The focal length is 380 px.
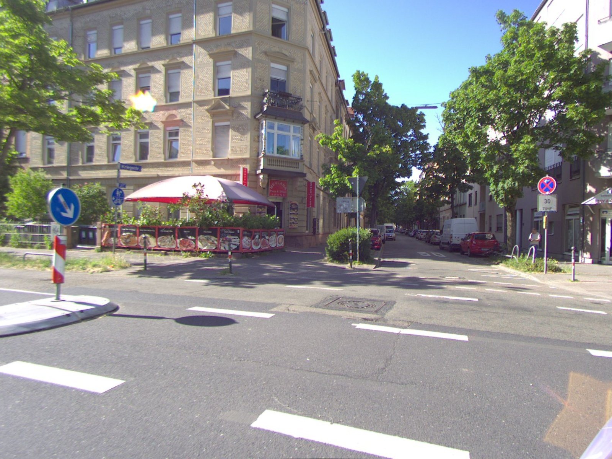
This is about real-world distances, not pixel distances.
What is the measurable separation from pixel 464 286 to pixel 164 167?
20.7m

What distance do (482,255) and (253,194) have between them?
45.7 ft

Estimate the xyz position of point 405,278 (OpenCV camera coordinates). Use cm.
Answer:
(289, 136, 1092)

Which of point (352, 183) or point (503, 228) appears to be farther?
point (503, 228)

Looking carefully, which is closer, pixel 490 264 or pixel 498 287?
pixel 498 287

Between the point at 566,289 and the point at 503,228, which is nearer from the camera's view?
the point at 566,289

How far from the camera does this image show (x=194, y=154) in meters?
23.7

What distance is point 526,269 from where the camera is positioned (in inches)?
533

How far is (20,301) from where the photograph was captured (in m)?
6.86

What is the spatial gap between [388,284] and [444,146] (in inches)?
517

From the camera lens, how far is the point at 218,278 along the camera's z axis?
10573mm

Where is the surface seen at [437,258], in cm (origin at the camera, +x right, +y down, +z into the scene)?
(659, 142, 1885)

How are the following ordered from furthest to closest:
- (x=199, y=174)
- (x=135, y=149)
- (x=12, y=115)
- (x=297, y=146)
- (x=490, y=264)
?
1. (x=135, y=149)
2. (x=297, y=146)
3. (x=199, y=174)
4. (x=490, y=264)
5. (x=12, y=115)

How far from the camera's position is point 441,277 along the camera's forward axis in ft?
36.4

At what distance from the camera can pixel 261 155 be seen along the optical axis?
21.8 meters

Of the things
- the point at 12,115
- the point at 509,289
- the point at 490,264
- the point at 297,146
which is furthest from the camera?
the point at 297,146

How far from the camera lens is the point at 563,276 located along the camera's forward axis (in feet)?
39.1

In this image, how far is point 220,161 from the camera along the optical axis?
2293 cm

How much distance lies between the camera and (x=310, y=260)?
15.5 meters

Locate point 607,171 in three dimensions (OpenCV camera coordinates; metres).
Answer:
(13.11, -2.40, 15.88)

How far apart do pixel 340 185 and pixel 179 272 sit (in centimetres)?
1045

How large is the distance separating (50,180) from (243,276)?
18.9 m

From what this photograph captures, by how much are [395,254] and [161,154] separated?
1590 centimetres
